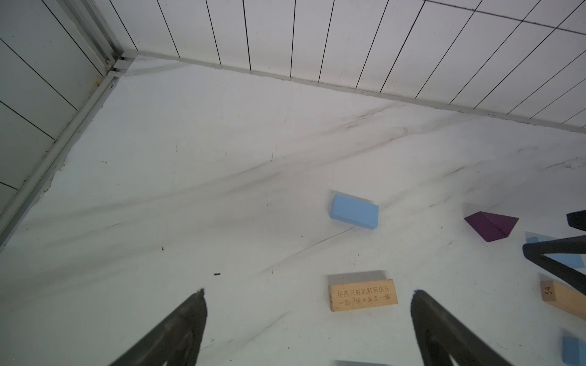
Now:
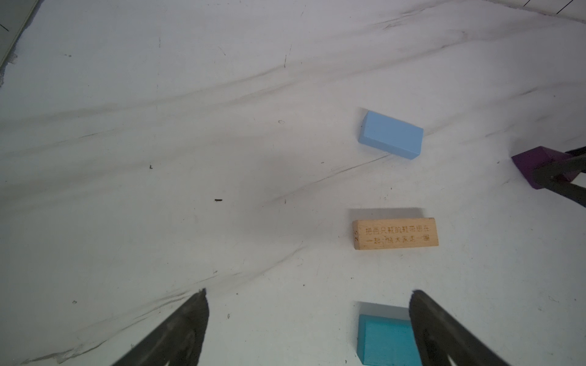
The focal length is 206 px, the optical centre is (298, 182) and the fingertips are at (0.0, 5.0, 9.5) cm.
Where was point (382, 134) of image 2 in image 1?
[346, 211]
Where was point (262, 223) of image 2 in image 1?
[253, 292]
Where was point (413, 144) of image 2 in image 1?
[371, 218]
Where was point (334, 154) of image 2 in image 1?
[311, 228]
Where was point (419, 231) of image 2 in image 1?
[381, 291]
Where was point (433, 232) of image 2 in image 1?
[392, 292]
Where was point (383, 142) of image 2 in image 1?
[348, 218]
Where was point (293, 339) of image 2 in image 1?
out of view
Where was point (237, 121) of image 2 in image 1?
[234, 206]
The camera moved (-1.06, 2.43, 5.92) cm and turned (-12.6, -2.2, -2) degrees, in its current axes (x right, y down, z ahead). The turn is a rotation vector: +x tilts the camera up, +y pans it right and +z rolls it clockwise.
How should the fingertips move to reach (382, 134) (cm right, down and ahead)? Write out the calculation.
Same point in image 1: (346, 211)
Lens distortion: small, but non-square pixels can throw off triangulation
Depth by eye ≈ 20.3 cm
Right of the camera ≈ 8.2 cm
Down from the camera ≈ -4.5 cm
Offset = (right, down, depth) − fingertips = (8.2, -4.5, 20.3) − (0.0, 5.0, 9.5) = (8.2, -9.5, 10.8) cm
Would the fingertips close on that exact spot? no
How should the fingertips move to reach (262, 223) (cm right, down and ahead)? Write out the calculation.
Same point in image 1: (253, 292)
Lens distortion: small, but non-square pixels can throw off triangulation
Depth by eye ≈ 18.4 cm
Right of the camera ≈ -3.2 cm
Down from the camera ≈ 3.4 cm
Offset = (right, down, depth) − fingertips = (-3.2, 3.4, 18.4) − (0.0, 5.0, 9.5) = (-3.2, -1.6, 8.9) cm
Would the fingertips close on that exact spot? no
